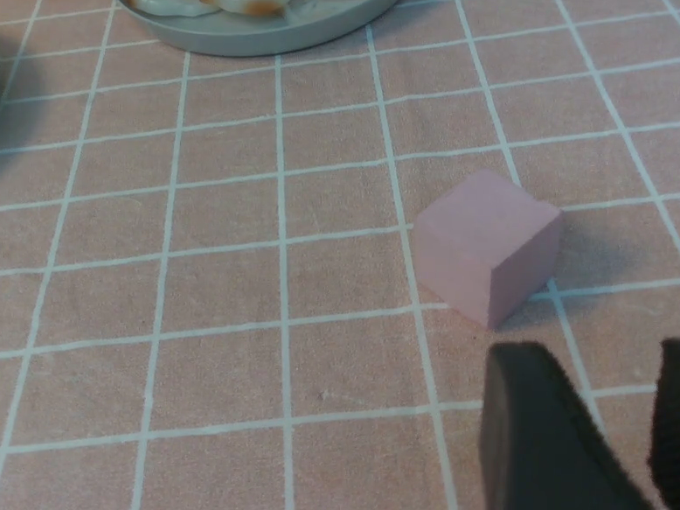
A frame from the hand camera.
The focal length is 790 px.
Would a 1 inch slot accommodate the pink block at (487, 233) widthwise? no
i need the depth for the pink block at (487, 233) 10.0 inches
